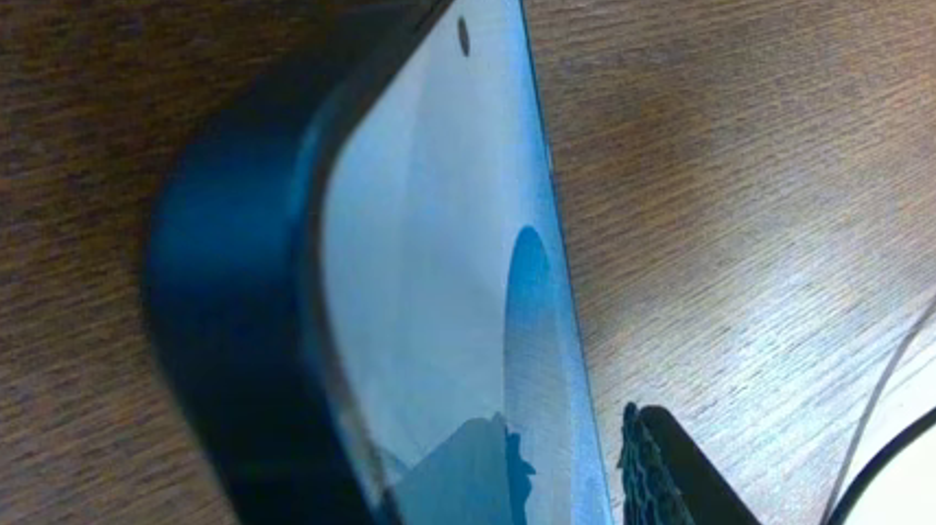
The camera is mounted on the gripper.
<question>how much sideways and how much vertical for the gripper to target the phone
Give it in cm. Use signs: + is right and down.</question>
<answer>[-1.5, -4.2]</answer>
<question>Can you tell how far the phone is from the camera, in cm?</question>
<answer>5.3</answer>
